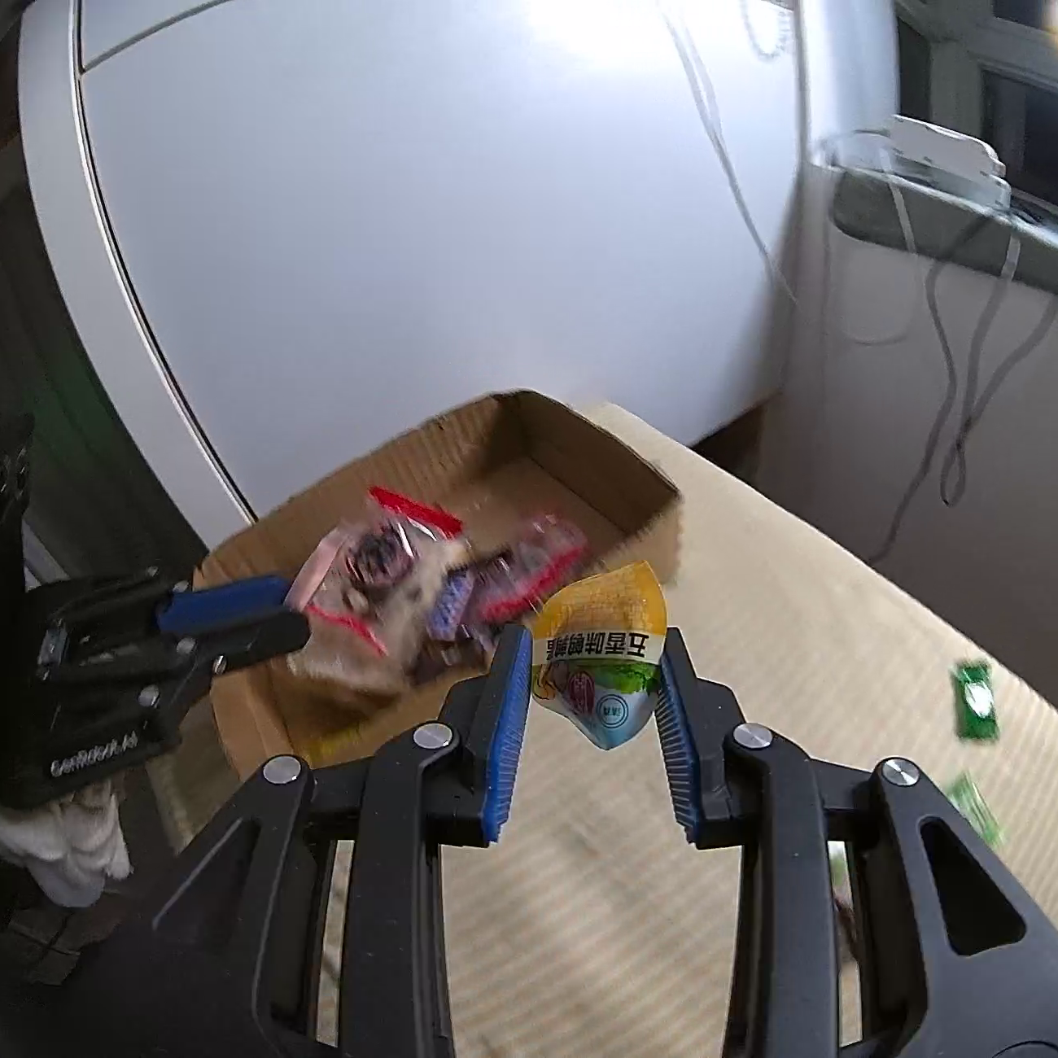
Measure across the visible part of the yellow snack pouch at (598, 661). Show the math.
True size ≈ 4.0 cm
Endpoints: (597, 575), (600, 748)
Size in the image = √((600 − 597)² + (748 − 575)²) = 173 px
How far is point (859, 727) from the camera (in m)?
0.205
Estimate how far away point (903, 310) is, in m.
0.427
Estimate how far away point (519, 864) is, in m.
0.179
